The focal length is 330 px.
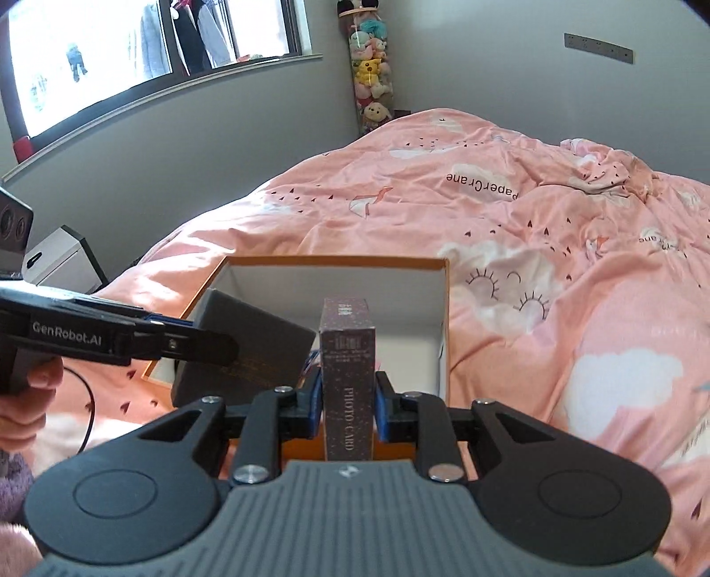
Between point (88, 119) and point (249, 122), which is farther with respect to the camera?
point (249, 122)

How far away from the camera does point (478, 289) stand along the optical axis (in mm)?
474

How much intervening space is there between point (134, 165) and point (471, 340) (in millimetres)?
1488

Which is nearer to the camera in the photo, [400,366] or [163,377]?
[163,377]

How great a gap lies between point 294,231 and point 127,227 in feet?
3.730

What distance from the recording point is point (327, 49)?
1660 millimetres

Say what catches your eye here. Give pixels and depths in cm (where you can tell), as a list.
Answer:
- orange box [337,261]: 40.8 cm
- window [133,53]

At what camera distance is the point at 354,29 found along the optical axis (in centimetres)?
161.3

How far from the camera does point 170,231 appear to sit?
1.410 meters

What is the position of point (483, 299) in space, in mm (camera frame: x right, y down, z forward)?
(198, -2, 470)

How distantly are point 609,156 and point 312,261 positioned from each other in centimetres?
100.0

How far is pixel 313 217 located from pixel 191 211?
1088mm

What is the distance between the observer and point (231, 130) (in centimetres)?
146.5

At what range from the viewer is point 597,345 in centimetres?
30.7

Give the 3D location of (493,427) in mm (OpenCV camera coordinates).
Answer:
(35, 31, 72)

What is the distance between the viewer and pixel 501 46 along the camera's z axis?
52.31 inches

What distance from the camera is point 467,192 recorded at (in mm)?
694

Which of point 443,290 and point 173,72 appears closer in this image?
point 443,290
